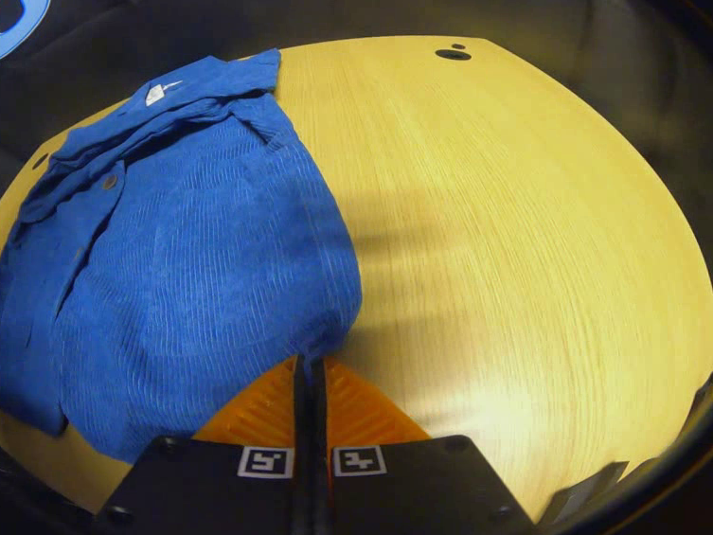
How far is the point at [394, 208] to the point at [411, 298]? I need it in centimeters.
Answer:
7.4 centimeters
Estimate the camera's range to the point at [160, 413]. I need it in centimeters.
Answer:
12.1 centimeters
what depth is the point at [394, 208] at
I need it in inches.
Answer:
8.0 inches
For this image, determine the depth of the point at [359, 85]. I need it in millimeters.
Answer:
305 millimeters
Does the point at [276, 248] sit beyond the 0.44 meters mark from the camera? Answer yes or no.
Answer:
No
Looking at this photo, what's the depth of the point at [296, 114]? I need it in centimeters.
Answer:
27.7 centimeters
